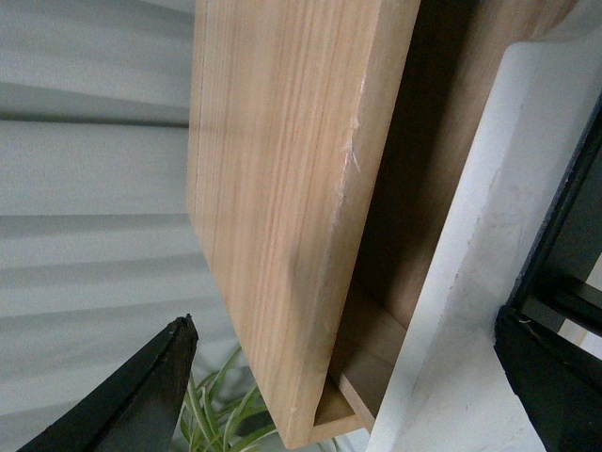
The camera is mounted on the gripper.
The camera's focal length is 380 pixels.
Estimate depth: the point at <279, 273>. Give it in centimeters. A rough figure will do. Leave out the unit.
16
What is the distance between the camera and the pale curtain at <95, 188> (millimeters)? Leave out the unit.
387
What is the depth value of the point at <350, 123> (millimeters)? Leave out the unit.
105
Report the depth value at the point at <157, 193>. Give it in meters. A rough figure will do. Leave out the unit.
0.42
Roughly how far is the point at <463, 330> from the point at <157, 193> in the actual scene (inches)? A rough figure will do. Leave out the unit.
15
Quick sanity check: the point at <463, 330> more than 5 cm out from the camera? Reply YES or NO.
YES.
